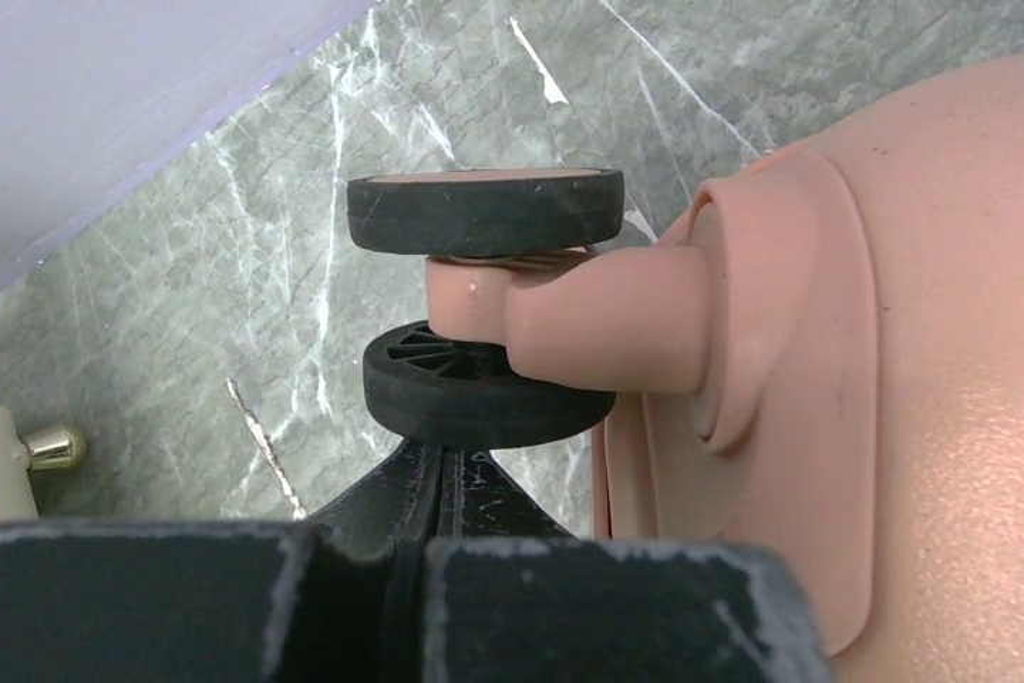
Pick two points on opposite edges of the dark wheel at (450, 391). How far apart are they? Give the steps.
True size: about 4.2 cm
Endpoints: (363, 363), (577, 433)
Size in pixels = sqrt((577 - 363)^2 + (433 - 363)^2) = 225 px
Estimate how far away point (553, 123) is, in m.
0.294
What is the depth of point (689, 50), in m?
0.282
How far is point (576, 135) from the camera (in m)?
0.292
